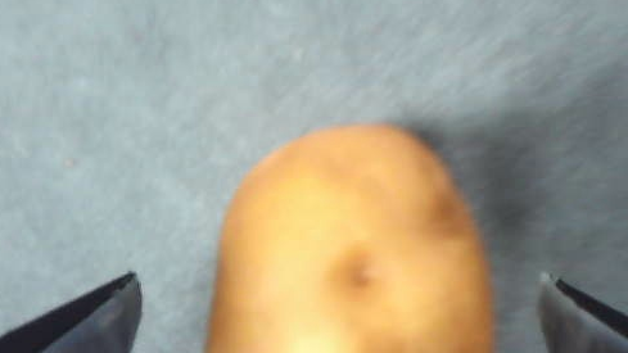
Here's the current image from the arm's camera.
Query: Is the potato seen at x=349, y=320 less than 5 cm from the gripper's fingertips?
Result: Yes
